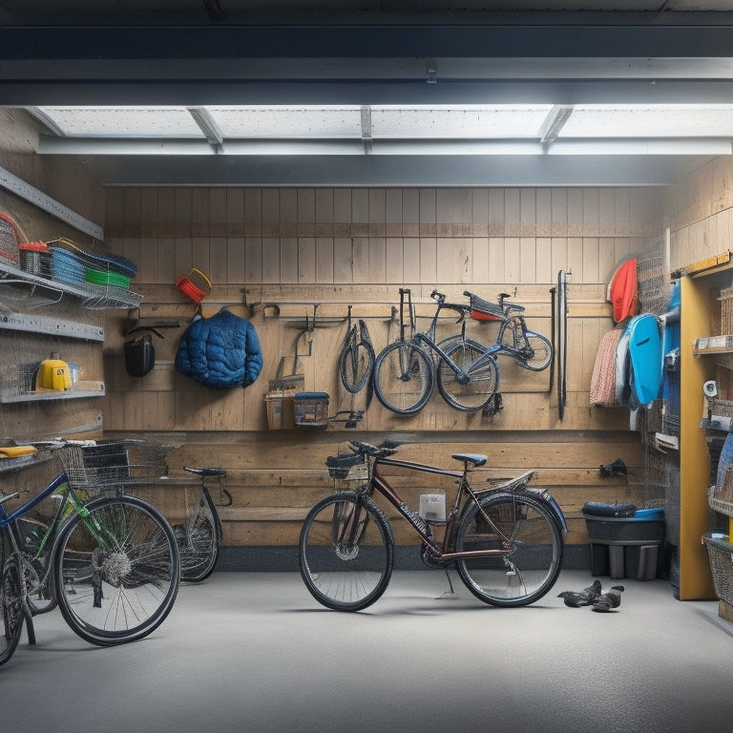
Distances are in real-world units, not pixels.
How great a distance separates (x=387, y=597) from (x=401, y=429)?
138 centimetres

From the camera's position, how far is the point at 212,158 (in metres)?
5.47

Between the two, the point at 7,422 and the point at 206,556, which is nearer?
the point at 7,422

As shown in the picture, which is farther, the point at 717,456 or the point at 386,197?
the point at 386,197

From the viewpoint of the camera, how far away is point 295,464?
5.92 meters

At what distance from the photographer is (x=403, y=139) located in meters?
5.11

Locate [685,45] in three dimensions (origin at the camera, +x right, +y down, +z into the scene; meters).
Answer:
(1.36, -1.37, 3.29)

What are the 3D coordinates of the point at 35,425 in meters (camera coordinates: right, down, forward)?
(-1.98, 0.35, 4.62)

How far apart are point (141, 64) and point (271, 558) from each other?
372cm

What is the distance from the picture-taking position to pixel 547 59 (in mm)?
3309

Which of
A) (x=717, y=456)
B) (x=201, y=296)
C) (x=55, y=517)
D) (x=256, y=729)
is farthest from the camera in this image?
(x=201, y=296)

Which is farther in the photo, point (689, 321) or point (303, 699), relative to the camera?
point (689, 321)

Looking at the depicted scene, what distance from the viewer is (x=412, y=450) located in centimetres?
591

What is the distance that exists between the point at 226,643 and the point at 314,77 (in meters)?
2.88

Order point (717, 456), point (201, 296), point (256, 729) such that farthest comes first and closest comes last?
point (201, 296), point (717, 456), point (256, 729)

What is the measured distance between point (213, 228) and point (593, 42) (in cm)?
344

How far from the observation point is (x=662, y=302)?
5348 mm

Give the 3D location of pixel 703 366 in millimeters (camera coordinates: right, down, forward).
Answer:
(2145, -3, 4914)

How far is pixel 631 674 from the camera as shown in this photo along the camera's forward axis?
363cm

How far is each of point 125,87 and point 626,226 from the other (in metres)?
3.88

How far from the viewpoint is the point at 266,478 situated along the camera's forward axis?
19.4 feet

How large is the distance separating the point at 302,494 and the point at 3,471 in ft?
7.96

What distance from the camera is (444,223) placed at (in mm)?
5949
